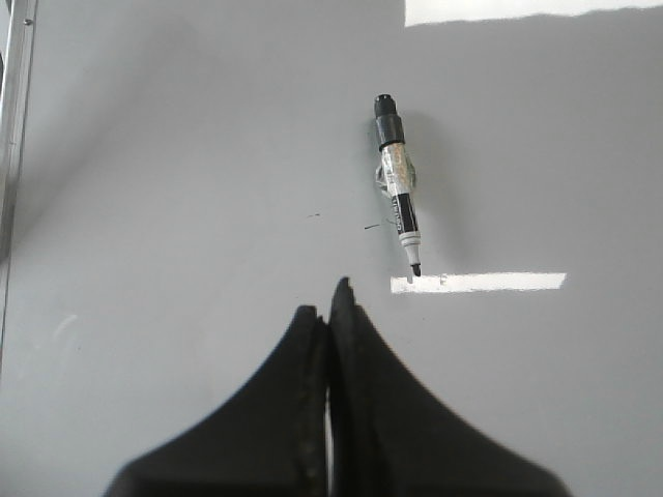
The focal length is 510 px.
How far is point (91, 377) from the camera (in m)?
0.37
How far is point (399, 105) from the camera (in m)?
0.40
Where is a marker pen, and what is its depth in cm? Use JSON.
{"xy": [395, 176], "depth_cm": 36.2}
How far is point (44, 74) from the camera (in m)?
0.42
